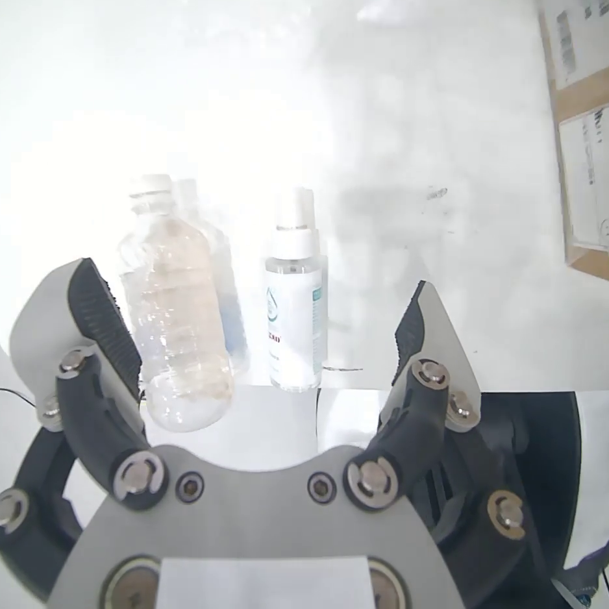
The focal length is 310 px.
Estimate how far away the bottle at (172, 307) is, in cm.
21.7
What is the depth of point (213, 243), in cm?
24.6
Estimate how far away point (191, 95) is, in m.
0.221
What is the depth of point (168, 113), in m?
0.228
